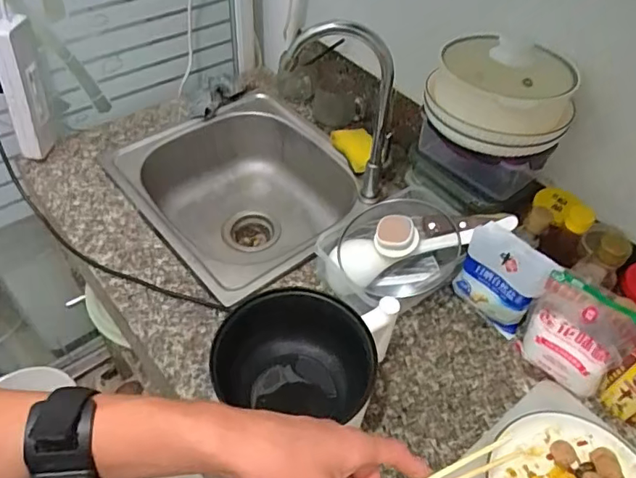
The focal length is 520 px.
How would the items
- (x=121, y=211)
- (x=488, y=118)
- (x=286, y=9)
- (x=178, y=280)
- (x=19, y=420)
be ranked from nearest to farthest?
1. (x=19, y=420)
2. (x=488, y=118)
3. (x=178, y=280)
4. (x=121, y=211)
5. (x=286, y=9)

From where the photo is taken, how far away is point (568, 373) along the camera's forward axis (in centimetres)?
64.4

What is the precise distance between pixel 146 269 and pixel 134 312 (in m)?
0.075

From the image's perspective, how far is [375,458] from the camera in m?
0.346

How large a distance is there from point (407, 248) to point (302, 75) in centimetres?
52.1

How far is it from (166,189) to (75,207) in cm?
23.2

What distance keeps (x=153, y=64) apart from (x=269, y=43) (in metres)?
0.258

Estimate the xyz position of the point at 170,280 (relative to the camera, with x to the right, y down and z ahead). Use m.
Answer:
(-0.212, 0.060, 0.748)

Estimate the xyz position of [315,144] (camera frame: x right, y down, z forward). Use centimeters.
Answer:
(-0.4, -17.9, 98.2)

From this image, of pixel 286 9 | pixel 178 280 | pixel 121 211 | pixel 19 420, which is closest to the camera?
pixel 19 420

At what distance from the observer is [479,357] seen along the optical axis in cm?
69.7

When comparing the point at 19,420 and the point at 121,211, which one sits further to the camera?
the point at 121,211

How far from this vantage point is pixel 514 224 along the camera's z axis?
67.5 centimetres

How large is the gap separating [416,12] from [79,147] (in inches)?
35.07

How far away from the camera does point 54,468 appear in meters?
0.300

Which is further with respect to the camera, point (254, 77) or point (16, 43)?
point (254, 77)

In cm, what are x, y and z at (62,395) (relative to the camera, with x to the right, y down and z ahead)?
(-15.3, 9.4, 31.2)

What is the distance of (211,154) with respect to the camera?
104.5 centimetres

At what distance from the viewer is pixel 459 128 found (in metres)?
0.650

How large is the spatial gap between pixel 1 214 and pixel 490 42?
89.1cm

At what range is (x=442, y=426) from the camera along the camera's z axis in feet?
2.047

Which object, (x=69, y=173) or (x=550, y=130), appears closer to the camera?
(x=550, y=130)

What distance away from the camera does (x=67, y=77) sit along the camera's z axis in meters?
0.936
